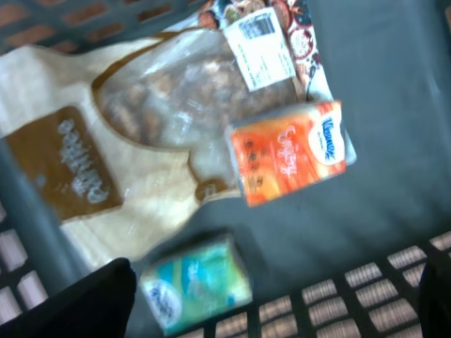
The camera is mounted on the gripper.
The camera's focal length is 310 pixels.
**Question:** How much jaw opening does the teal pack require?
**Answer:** 5.3 cm

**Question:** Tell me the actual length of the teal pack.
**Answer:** 7.5 cm

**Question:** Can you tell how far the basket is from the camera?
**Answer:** 24.0 cm

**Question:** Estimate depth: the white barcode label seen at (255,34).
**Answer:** 20.6 cm

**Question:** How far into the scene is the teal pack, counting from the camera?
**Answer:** 22.6 cm

